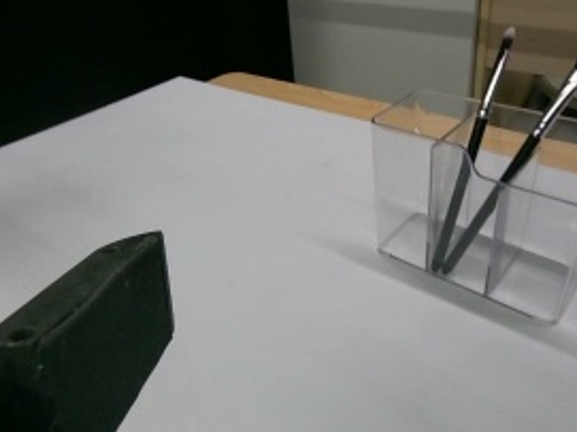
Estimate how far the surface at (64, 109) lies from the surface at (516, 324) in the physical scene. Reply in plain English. Looks like 124 cm.
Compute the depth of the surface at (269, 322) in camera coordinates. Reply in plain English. I'd estimate 29 cm.
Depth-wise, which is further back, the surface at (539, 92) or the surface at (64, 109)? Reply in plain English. It's the surface at (539, 92).
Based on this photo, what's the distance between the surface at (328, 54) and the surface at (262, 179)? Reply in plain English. Somewhere around 147 cm.
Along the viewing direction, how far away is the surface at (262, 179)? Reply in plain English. Somewhere near 43 cm.
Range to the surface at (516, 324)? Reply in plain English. Close to 25 cm.
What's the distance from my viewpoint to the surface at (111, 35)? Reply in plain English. 126 cm or so.
